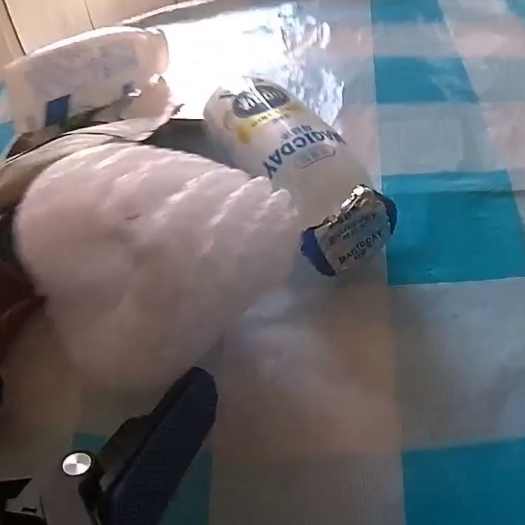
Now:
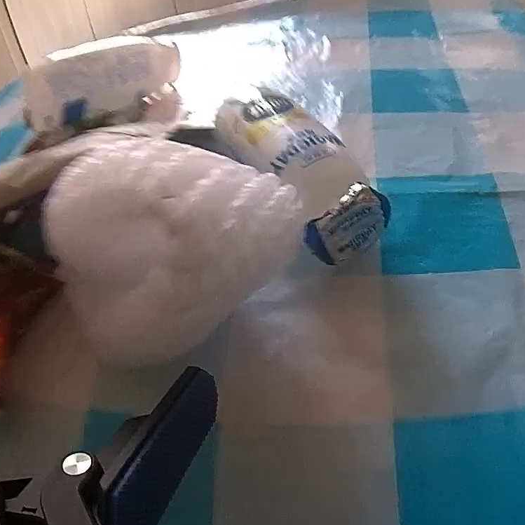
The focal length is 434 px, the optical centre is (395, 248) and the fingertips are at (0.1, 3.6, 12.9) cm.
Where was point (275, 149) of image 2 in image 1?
[268, 147]
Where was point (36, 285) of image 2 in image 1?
[21, 297]
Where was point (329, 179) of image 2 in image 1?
[327, 181]
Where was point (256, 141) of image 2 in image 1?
[248, 139]
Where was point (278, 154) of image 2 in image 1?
[272, 153]
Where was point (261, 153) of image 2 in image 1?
[253, 152]
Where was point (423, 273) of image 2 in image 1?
[433, 283]
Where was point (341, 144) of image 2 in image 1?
[342, 141]
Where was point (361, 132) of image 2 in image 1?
[364, 125]
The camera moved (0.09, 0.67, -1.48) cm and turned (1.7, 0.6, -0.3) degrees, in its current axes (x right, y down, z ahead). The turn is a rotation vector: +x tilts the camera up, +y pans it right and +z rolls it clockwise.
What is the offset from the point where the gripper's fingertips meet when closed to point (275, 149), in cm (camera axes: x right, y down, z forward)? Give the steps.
In image 1: (268, 147)
Lens distortion: small
With the camera's turn undone = (268, 147) rotated by (-1.7, -0.6, 0.3) degrees = (264, 160)
Parallax in x = 264 - 275 = -11 px
Pixels from centre = 264 - 395 = -131 px
Depth = (focal length * move right - pixels from centre * move ahead) / parallax = (434 * 0.09 - (-131) * (-1.48)) / (-11) = (39.06 - 193.88) / (-11) = -154.82 / (-11) = 14.1 cm
Right of the camera ~ -4.1 cm
Down from the camera ~ -3.4 cm
From the fingertips = (right, down, depth) - fingertips = (-4.1, -3.4, 14.1) - (0.1, 3.6, 12.9) = (-4.2, -7.0, 1.2) cm
Would the fingertips close on that exact spot? no
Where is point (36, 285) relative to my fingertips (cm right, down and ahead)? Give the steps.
In image 1: (21, 297)
Lens distortion: too large to triangulate
Depth by eye ~ 13.8 cm
Right of the camera ~ -15.5 cm
Down from the camera ~ 1.6 cm
From the fingertips = (right, down, depth) - fingertips = (-15.5, 1.6, 13.8) - (0.1, 3.6, 12.9) = (-15.6, -2.0, 0.9) cm
Would the fingertips close on that exact spot? no
